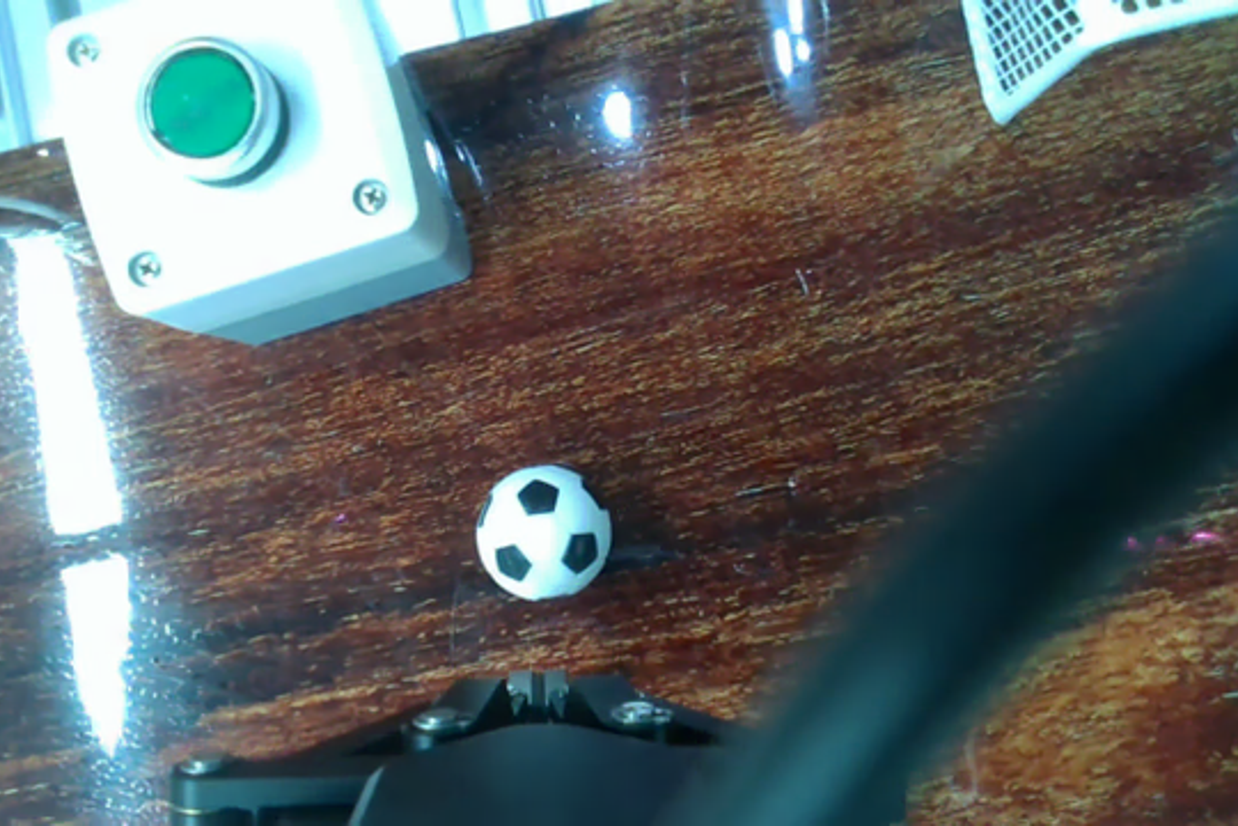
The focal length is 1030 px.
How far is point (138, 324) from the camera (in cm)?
30.7
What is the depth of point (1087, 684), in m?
0.280
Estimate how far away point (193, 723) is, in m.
0.300
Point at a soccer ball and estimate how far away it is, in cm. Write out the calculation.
Pixel: (542, 535)
Edge pixels: (478, 533), (610, 533)
Span in pixels = 610 - 478 = 132 px
Real span ≈ 3.4 cm
Distance from the camera = focal length · real span / span in pixels = 1030 · 3.4 / 132 = 26.5 cm
